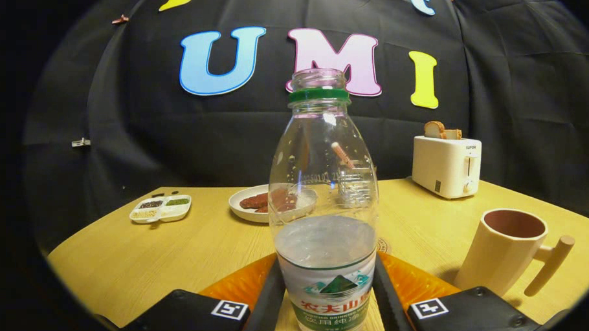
[request] How far away from the viewer does the toaster at column 447, row 165 sit?
[reply] 0.418 metres
[request] Estimate the camera's range to pixel column 208, row 281.
[reply] 0.216 metres
[request] the depth at pixel column 233, row 201?
[reply] 0.479 metres
